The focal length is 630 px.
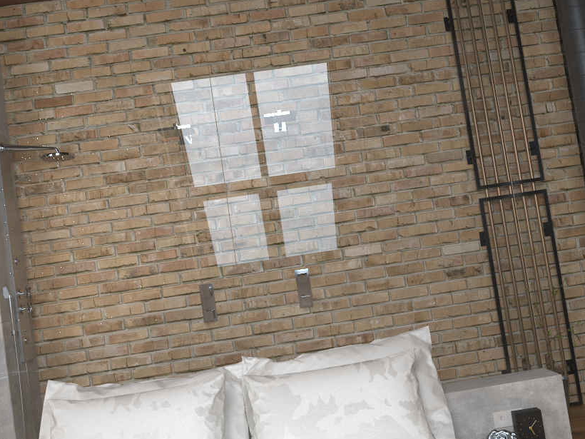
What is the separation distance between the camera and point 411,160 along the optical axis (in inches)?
123

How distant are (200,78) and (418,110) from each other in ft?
3.58

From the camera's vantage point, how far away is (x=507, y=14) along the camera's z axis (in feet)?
13.8

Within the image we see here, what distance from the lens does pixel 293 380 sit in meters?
2.54

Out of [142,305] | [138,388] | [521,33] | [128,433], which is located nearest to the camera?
[128,433]

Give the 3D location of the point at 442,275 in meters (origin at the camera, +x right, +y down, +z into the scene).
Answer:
(0.74, 0.27, 3.08)

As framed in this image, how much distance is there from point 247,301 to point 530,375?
1384 millimetres

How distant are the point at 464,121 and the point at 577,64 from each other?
3.22 ft

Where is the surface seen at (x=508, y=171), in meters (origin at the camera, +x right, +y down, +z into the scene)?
(1.08, -0.24, 3.12)

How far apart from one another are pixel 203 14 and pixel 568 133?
2571 mm

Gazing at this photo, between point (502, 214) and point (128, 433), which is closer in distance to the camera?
point (128, 433)

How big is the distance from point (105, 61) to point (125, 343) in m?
1.38

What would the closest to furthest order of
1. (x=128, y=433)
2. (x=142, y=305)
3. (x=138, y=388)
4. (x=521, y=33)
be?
(x=128, y=433)
(x=138, y=388)
(x=142, y=305)
(x=521, y=33)

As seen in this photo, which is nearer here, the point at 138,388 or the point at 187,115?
the point at 138,388

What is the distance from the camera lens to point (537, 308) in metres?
3.96

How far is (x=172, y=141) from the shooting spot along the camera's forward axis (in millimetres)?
3122

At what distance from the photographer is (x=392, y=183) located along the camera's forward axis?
3112mm

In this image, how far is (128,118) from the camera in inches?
123

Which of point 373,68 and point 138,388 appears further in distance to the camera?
point 373,68

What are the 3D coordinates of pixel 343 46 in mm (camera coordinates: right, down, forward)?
(256, -866, 3171)

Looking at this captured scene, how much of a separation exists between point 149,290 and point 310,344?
816mm

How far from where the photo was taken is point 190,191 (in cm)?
310

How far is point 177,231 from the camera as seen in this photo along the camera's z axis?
3085mm
